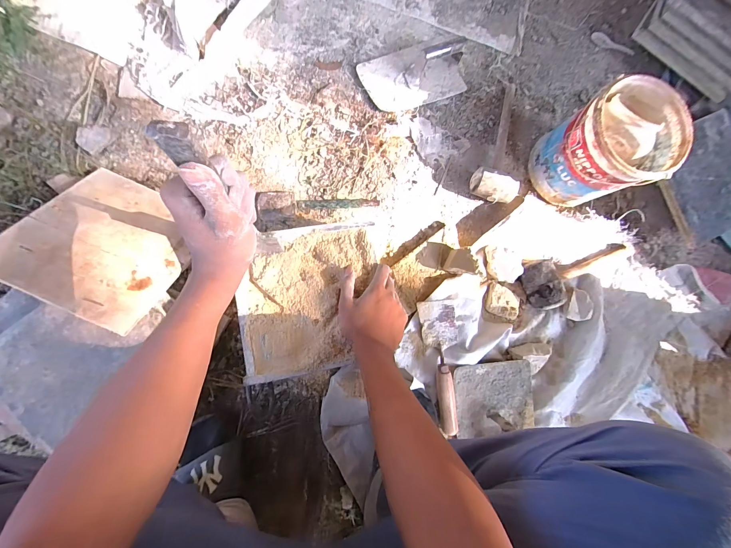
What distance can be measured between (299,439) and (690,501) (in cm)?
53.9

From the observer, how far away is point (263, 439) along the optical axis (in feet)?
1.907

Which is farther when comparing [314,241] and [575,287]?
[575,287]

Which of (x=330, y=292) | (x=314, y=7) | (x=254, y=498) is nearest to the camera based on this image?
(x=330, y=292)

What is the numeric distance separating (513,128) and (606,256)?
355 mm

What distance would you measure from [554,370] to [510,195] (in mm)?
388

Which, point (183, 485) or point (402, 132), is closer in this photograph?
point (183, 485)

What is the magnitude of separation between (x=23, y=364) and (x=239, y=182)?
20.67 inches

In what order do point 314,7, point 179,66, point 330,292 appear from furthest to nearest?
point 314,7
point 179,66
point 330,292

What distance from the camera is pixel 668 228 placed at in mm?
698

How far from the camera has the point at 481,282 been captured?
67.6 centimetres

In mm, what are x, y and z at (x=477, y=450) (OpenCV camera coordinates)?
(147, 231, 406)

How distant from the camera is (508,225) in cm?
64.1

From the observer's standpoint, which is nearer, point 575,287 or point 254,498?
point 254,498

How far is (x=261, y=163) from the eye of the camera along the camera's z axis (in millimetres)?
641

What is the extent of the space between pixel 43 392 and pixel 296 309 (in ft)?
1.354

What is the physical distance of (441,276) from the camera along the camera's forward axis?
637 mm

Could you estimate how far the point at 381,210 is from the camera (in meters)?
0.656

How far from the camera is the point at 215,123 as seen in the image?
2.077 feet

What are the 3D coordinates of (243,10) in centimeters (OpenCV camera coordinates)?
(-25.8, -55.9, 65.8)

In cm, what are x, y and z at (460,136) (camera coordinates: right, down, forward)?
(21.3, -30.9, 69.7)

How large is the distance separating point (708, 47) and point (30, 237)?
134.2 centimetres

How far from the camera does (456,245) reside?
639 mm
